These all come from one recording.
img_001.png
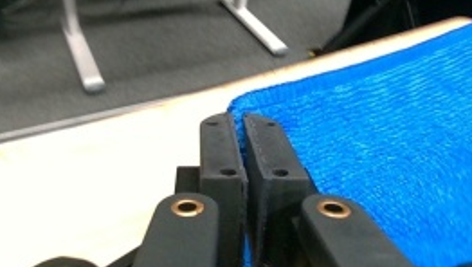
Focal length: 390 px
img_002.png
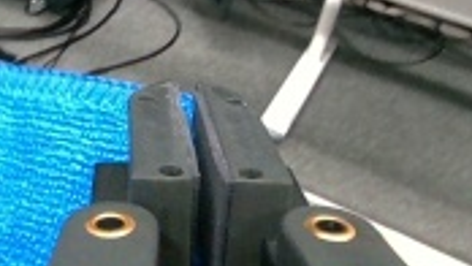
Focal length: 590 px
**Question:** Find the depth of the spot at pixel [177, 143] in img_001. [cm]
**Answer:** 32.9 cm

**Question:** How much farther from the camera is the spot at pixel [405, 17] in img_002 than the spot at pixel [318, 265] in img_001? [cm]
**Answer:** 186.9 cm

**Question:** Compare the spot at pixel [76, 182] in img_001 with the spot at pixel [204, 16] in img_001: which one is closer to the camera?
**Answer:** the spot at pixel [76, 182] in img_001

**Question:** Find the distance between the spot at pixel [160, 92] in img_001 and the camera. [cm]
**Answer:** 133.3 cm

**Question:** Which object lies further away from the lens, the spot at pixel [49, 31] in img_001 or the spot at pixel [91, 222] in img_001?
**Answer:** the spot at pixel [49, 31] in img_001

